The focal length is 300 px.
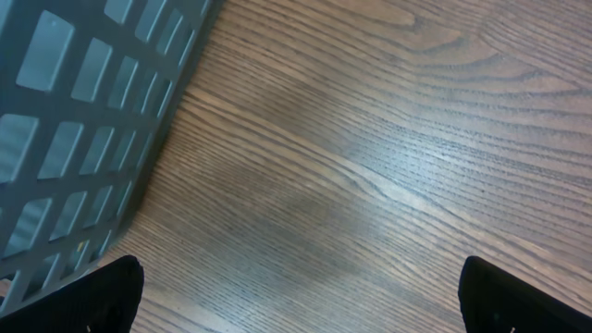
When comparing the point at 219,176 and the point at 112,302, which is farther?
the point at 219,176

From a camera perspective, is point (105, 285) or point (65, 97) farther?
point (65, 97)

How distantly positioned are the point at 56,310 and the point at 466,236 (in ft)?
0.81

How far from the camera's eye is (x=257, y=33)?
0.791ft

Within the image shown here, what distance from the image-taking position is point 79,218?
16.1 cm

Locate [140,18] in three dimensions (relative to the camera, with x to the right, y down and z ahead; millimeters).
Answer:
(-77, -72, 145)

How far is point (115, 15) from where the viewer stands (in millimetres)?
130

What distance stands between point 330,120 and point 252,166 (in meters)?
0.07

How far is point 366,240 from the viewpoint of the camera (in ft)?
0.77

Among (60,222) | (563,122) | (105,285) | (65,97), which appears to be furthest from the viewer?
(563,122)

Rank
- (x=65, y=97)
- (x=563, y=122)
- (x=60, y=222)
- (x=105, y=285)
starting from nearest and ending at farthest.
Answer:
1. (x=105, y=285)
2. (x=65, y=97)
3. (x=60, y=222)
4. (x=563, y=122)

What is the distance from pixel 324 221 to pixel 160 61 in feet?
0.52

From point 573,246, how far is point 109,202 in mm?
328

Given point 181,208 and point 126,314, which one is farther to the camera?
point 181,208

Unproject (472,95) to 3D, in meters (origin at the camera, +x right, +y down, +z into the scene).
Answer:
(0.134, -0.055, 0.228)

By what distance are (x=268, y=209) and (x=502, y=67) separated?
211 millimetres

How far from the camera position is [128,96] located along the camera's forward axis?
6.12 inches

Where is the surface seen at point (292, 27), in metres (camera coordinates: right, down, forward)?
(-0.004, -0.112, 0.239)

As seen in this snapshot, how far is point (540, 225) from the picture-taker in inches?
8.86

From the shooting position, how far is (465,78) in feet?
0.75

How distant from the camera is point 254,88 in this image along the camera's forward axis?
24.2 centimetres

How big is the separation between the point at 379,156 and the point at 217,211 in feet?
0.45

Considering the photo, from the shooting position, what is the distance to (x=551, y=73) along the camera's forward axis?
0.733 feet
